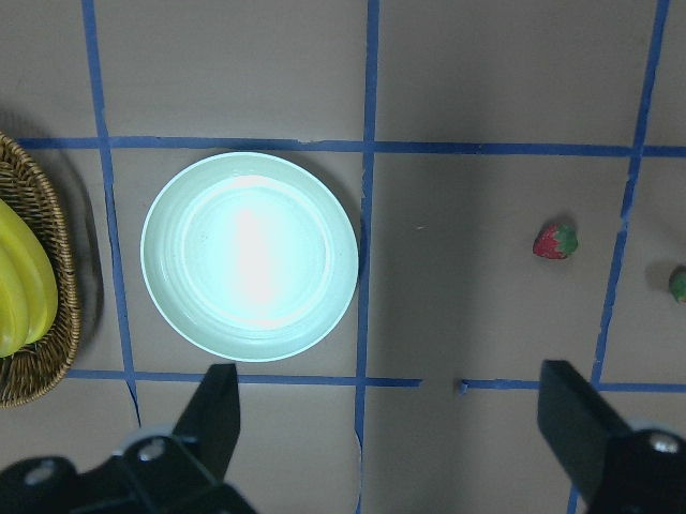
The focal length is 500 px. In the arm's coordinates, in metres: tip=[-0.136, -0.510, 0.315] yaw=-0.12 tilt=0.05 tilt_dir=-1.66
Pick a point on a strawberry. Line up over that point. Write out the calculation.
Strawberry: pixel (555, 243)
Going straight down, the gripper lands at: (371, 211)
Error right in the picture ≈ 0.160 m
Error up in the picture ≈ -0.026 m
Picture right, in the arm's axes = (cos(yaw), sin(yaw)) = (cos(-0.12), sin(-0.12)) = (0.993, -0.120)
Picture up, in the arm's axes = (-sin(yaw), cos(yaw)) = (0.120, 0.993)
Move = error right × picture right + error up × picture up = 0.160 × (0.993, -0.120) + (-0.026) × (0.120, 0.993) = (0.156, -0.045) m
Target = tip + move = (-0.136, -0.510) + (0.156, -0.045) = (0.020, -0.555) m
Length of the move = √(0.156² + (-0.045)²) = 0.162 m
Lined up already (within 0.02 m)? 0.162 ≥ 0.02, so no
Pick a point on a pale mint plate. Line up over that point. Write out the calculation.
Pale mint plate: pixel (249, 245)
Going straight down, the gripper lands at: (371, 211)
Error right in the picture ≈ -0.114 m
Error up in the picture ≈ -0.030 m
Picture right, in the arm's axes = (cos(yaw), sin(yaw)) = (cos(-0.12), sin(-0.12)) = (0.993, -0.120)
Picture up, in the arm's axes = (-sin(yaw), cos(yaw)) = (0.120, 0.993)
Move = error right × picture right + error up × picture up = -0.114 × (0.993, -0.120) + (-0.030) × (0.120, 0.993) = (-0.117, -0.016) m
Target = tip + move = (-0.136, -0.510) + (-0.117, -0.016) = (-0.253, -0.526) m
Length of the move = √((-0.117)² + (-0.016)²) = 0.118 m
Lined up already (within 0.02 m)? 0.118 ≥ 0.02, so no
